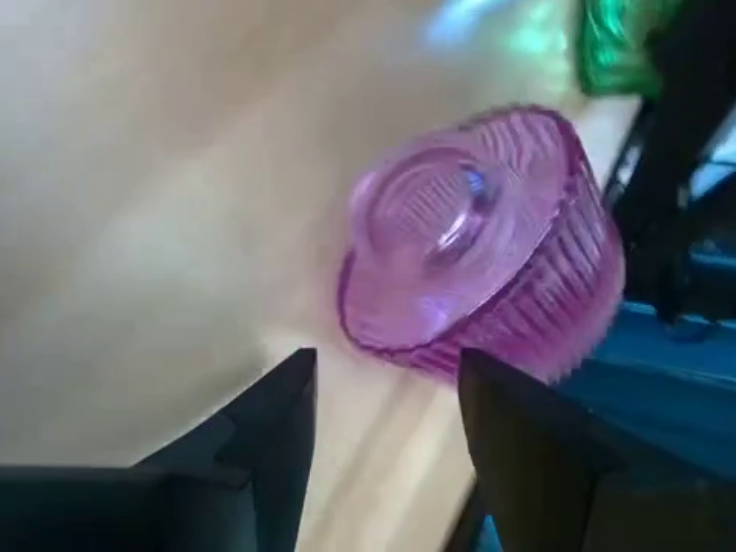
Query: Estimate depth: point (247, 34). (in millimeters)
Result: Maybe 90 mm.
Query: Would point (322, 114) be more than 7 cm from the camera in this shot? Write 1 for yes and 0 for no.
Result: 1
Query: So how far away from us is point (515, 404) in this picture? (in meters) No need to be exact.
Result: About 0.08 m.
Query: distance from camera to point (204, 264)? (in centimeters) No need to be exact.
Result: 9 cm or so.
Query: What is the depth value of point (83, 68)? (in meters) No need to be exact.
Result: Maybe 0.07 m.
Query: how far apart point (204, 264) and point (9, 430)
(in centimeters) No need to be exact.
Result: approx 4 cm
